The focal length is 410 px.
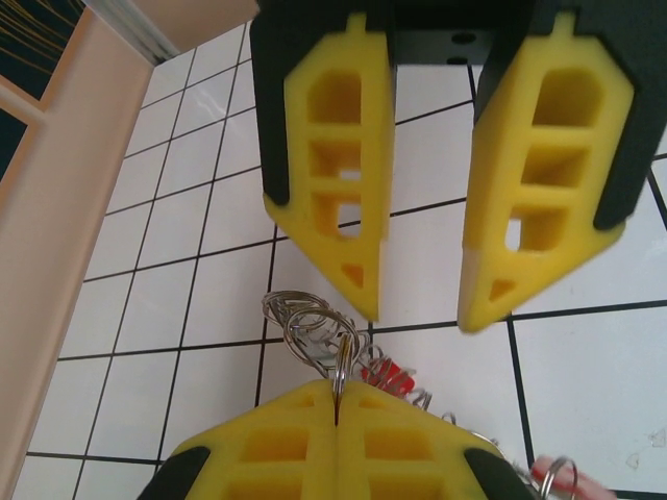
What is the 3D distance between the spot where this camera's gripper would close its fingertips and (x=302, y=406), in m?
0.02

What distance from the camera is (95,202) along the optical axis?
23.33 inches

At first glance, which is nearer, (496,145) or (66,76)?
(496,145)

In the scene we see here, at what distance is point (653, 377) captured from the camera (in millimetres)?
227

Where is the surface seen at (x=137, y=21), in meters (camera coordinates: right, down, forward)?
(-0.332, -0.395, 0.698)

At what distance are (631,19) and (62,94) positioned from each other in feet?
2.33

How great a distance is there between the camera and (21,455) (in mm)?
446

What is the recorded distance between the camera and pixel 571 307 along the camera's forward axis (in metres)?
0.26

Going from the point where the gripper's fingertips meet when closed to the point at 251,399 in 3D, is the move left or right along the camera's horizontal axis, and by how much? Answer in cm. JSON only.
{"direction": "left", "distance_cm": 6.8}

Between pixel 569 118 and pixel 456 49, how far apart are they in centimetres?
4.8

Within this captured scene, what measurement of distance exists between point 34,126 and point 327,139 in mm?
632

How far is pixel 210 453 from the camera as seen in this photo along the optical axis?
6.3cm

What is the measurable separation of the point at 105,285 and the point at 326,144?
0.50m

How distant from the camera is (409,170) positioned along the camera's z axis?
0.36m

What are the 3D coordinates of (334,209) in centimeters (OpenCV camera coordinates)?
(0.1, -1.0, 10.1)

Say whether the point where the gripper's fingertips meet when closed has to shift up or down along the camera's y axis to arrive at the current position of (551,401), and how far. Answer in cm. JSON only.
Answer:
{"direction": "down", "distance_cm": 5.5}

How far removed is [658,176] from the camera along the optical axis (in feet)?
0.88

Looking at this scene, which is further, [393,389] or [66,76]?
[66,76]

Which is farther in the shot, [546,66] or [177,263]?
[177,263]

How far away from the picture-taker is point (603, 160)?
7.5cm

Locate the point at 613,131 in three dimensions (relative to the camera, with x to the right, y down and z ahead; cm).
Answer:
(5.0, -2.2, 7.3)

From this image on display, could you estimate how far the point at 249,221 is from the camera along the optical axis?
431 mm

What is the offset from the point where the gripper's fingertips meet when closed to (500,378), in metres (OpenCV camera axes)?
(0.107, 0.047, 0.169)

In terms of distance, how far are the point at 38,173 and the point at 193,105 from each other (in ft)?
0.73

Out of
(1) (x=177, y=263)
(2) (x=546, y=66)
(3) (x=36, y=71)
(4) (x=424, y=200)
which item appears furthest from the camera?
(3) (x=36, y=71)

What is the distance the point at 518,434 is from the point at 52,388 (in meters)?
0.49

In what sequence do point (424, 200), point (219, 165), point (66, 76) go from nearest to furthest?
point (424, 200)
point (219, 165)
point (66, 76)
